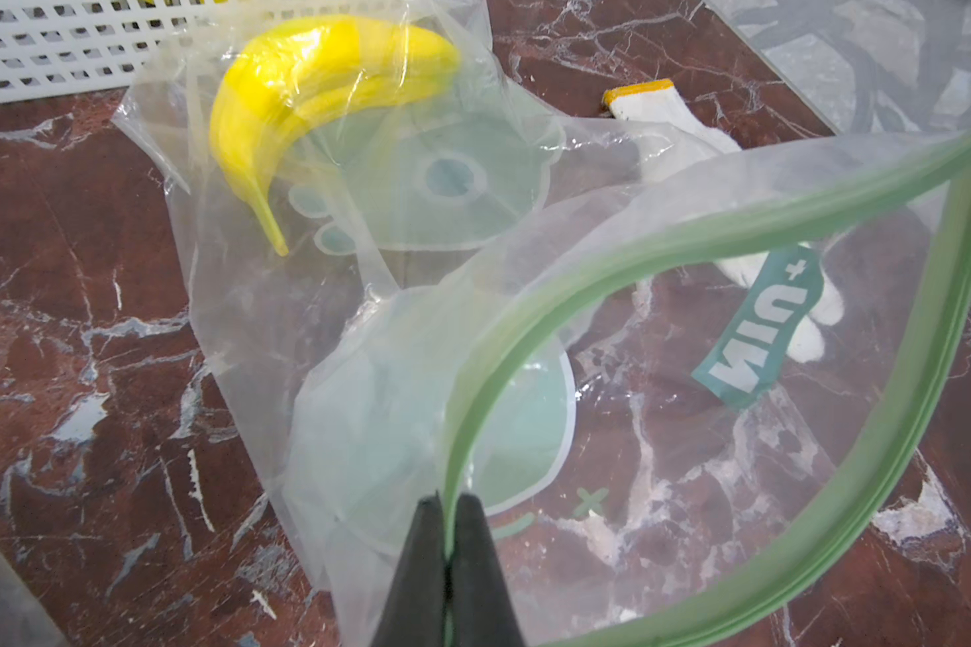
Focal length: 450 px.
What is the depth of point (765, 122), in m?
0.379
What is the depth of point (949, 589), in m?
0.234
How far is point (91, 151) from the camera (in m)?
0.236
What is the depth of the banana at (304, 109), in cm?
23.6
